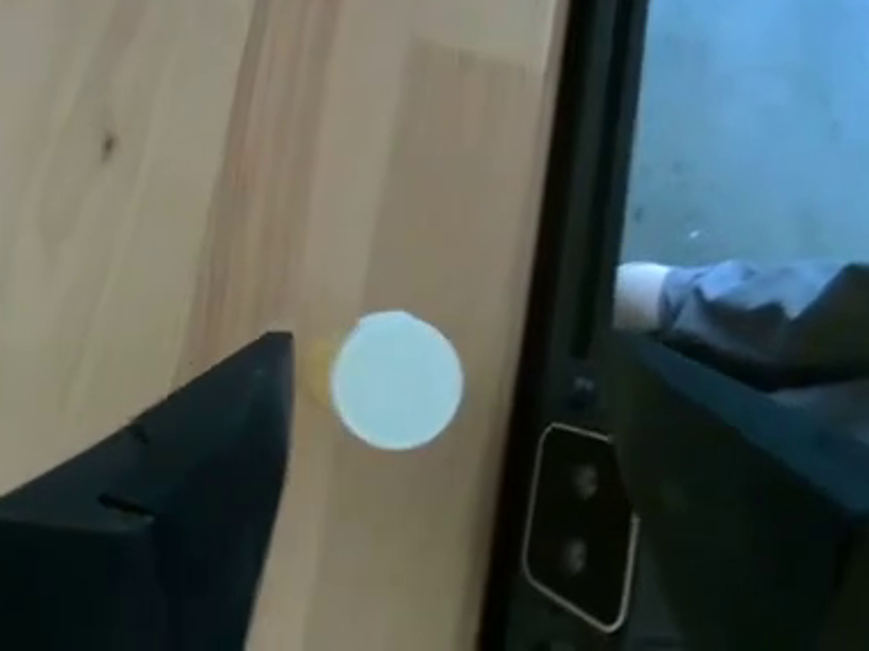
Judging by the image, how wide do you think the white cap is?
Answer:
~27 millimetres
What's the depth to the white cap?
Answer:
~153 millimetres
